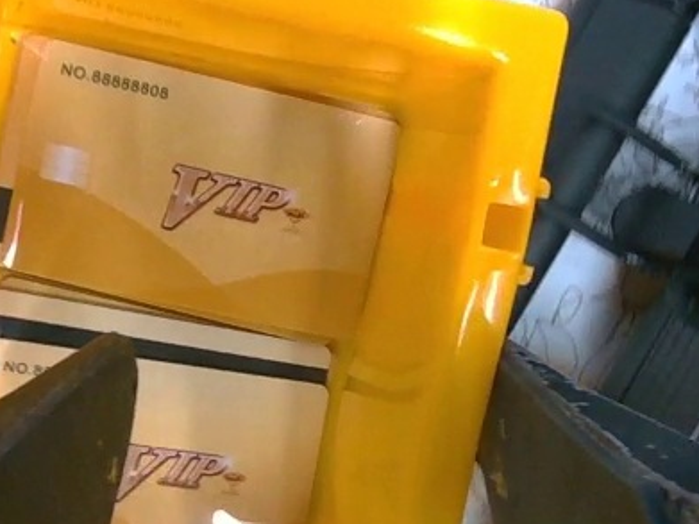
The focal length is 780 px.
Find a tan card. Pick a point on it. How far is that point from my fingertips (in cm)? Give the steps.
Where the fingertips would meet: at (300, 351), depth ≈ 14.9 cm
Tan card: at (188, 197), depth ≈ 15.7 cm
Forward = object depth − fingertip depth = 15.7 − 14.9 = 0.8 cm
Right of the fingertips ≈ -2.3 cm
Down from the fingertips ≈ -3.0 cm
Straight-line distance = √(forward² + right² + down²) = √(0.8² + (-2.3)² + (-3.0)²) = 3.9 cm
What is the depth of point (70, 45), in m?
0.15
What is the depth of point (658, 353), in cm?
18.3
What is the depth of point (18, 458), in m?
0.09
